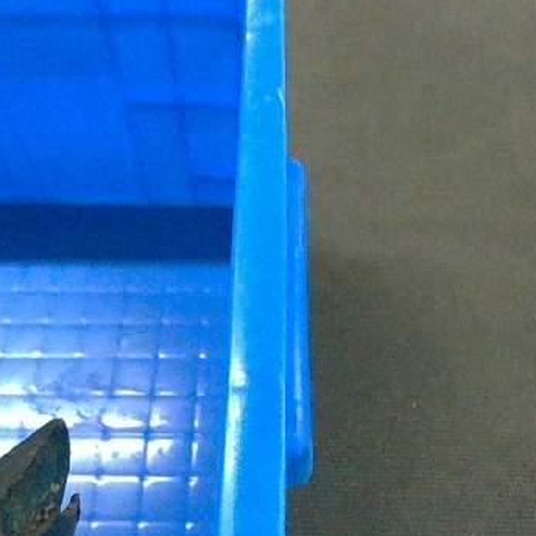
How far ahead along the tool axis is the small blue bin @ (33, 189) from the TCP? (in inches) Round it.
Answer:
11
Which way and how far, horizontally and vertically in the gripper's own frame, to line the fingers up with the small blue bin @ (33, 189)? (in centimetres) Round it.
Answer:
15 left and 6 down
